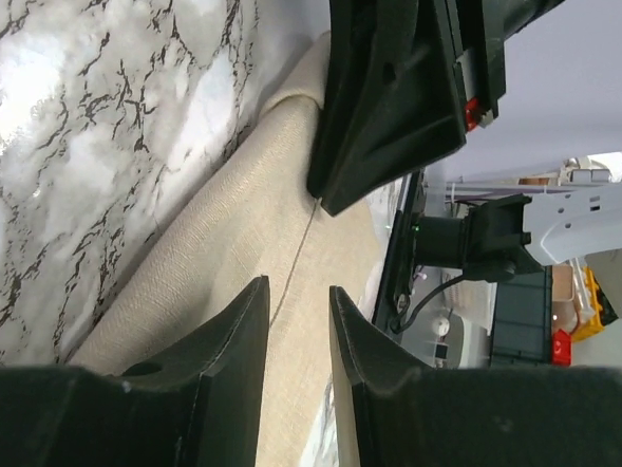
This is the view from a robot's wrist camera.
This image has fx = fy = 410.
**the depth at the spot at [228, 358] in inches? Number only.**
3.4

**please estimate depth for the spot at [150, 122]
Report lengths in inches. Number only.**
5.2

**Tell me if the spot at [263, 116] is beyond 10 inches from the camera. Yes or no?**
No

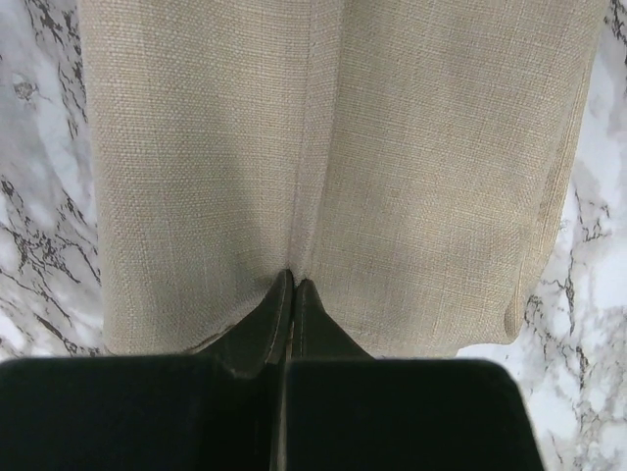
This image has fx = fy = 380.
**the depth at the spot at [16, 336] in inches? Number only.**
5.7

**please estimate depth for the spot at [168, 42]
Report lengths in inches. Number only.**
4.1

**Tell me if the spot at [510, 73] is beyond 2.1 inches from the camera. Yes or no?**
Yes

